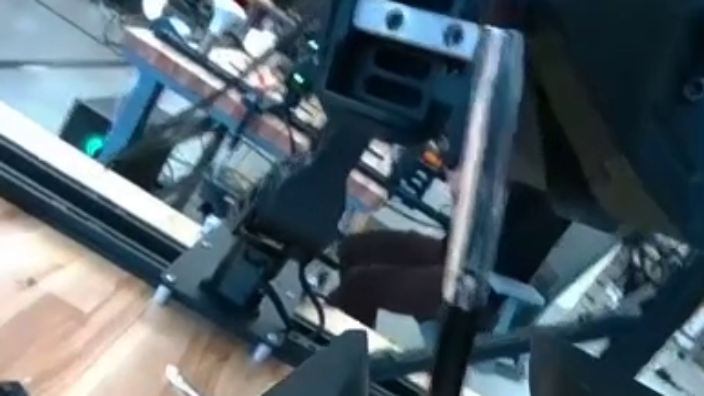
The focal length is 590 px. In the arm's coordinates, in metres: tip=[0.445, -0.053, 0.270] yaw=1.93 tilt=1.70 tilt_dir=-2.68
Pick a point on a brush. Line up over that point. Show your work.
Brush: at (462, 274)
Spot straight below the gripper: (462, 365)
Offset right in the picture ≈ -0.012 m
Offset up in the picture ≈ -0.016 m, after correcting for the viewing angle (in raw pixels, the point is above the landing spot)
Picture right, in the arm's axes = (cos(yaw), sin(yaw)) = (cos(1.93), sin(1.93)) = (-0.352, 0.936)
Picture up, in the arm's axes = (-sin(yaw), cos(yaw)) = (-0.936, -0.352)
Move = offset right * picture right + offset up * picture up = -0.012 * (-0.352, 0.936) + (-0.016) * (-0.936, -0.352) = (0.019, -0.006) m
New position = tip + move = (0.445, -0.053) + (0.019, -0.006) = (0.464, -0.059) m
Distance to move = sqrt(0.019^2 + (-0.006)^2) = 0.01992 m
Lined up before the move (within 0.02 m)? 0.01992 < 0.02, so yes
